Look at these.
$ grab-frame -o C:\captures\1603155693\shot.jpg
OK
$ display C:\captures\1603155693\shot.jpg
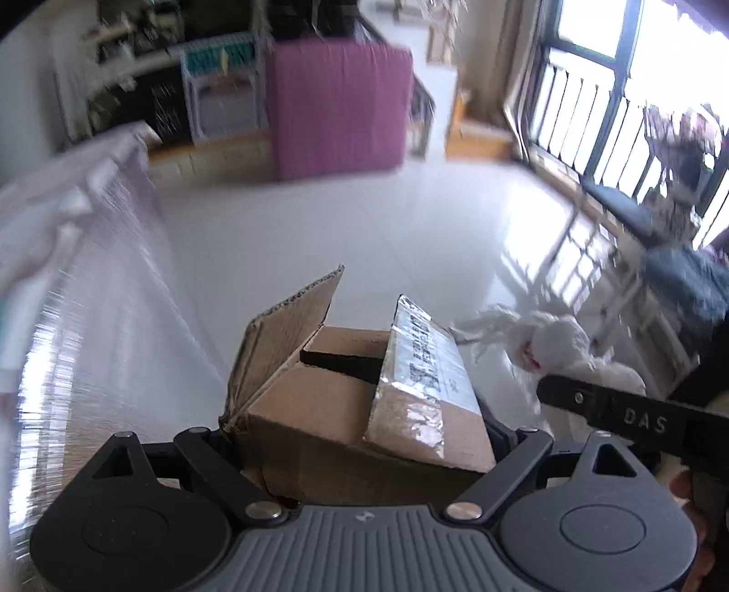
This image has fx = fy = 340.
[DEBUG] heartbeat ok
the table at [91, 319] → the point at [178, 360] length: 17 cm
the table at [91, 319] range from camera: 17 cm
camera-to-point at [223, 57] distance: 119 cm
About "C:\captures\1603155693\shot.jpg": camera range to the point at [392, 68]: 137 cm
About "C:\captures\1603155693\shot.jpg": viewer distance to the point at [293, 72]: 124 cm
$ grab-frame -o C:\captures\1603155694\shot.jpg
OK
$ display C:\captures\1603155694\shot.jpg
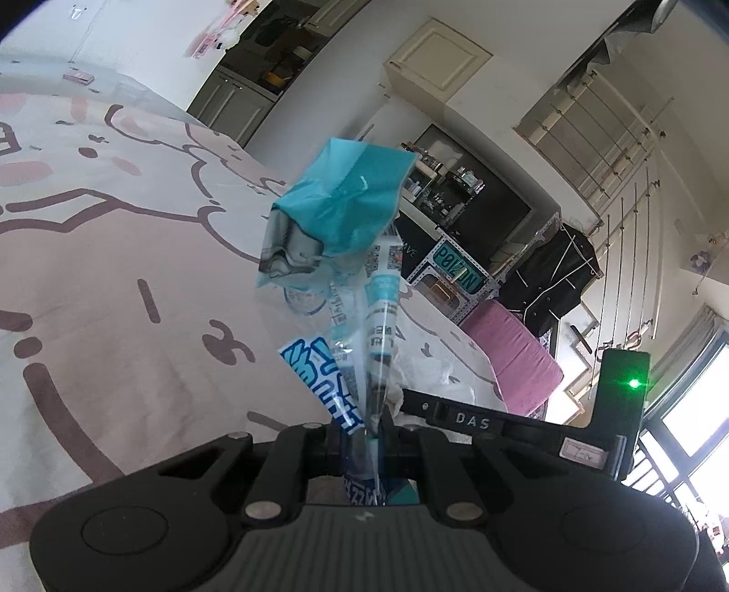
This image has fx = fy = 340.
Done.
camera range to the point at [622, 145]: 153 cm
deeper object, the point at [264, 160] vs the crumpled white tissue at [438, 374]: The point at [264, 160]
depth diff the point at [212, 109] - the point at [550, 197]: 32 cm
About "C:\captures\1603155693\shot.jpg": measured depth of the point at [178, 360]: 34 cm
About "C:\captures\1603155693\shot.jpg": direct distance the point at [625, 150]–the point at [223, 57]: 241 cm
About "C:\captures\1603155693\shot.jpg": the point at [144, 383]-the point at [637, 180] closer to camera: The point at [144, 383]
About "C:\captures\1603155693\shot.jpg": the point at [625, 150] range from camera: 147 cm
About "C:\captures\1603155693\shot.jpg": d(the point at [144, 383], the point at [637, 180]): 248 cm
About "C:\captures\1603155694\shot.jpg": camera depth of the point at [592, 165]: 164 cm
